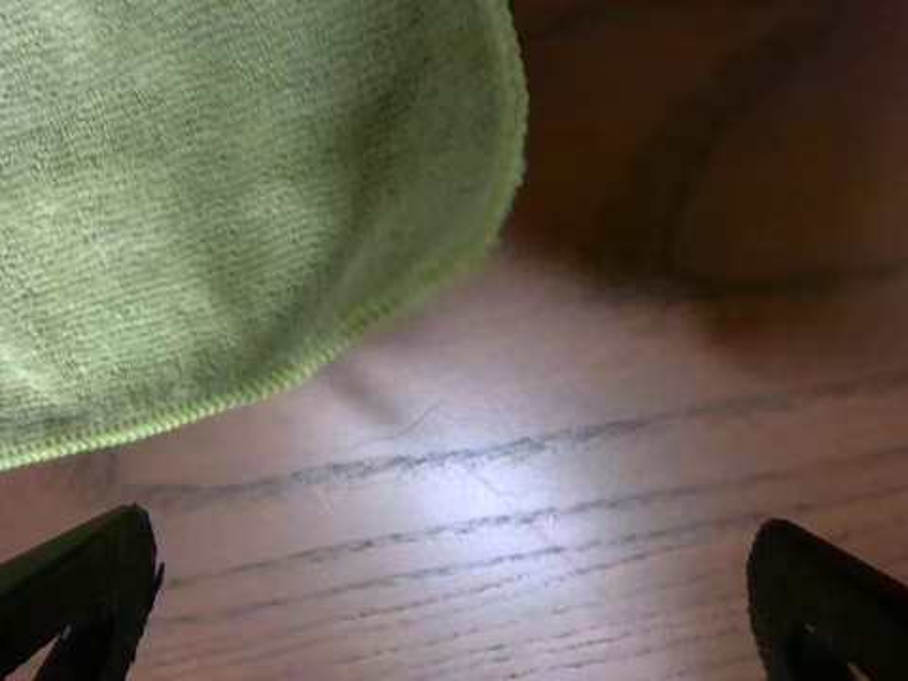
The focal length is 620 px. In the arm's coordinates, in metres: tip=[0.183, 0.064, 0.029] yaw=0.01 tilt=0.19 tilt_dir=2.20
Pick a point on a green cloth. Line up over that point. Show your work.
Green cloth: at (174, 180)
Spot straight below the gripper: (470, 443)
Error right in the picture ≈ -0.061 m
Error up in the picture ≈ 0.056 m
Picture right, in the arm's axes = (cos(yaw), sin(yaw)) = (cos(0.01), sin(0.01)) = (1.000, 0.010)
Picture up, in the arm's axes = (-sin(yaw), cos(yaw)) = (-0.010, 1.000)
Move = error right · picture right + error up · picture up = -0.061 · (1.000, 0.010) + 0.056 · (-0.010, 1.000) = (-0.062, 0.055) m
Goal = tip + move = (0.183, 0.064) + (-0.062, 0.055) = (0.121, 0.119) m
Distance to move = √((-0.062)² + 0.055²) = 0.083 m
Lined up to begin with (within 0.02 m)? 0.083 ≥ 0.02, so no
